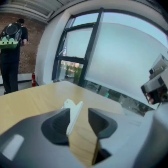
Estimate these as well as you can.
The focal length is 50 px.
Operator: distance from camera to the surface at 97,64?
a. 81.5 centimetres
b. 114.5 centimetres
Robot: a. 81.5 centimetres
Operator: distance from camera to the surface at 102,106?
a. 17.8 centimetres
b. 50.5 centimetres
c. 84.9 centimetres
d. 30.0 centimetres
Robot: d. 30.0 centimetres
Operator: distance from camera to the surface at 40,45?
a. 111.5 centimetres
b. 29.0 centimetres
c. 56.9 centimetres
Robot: a. 111.5 centimetres
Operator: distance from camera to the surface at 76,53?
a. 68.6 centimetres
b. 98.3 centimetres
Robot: b. 98.3 centimetres
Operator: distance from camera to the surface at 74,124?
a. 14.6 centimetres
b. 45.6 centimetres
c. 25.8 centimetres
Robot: a. 14.6 centimetres
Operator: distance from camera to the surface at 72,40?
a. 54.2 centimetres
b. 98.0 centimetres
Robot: b. 98.0 centimetres
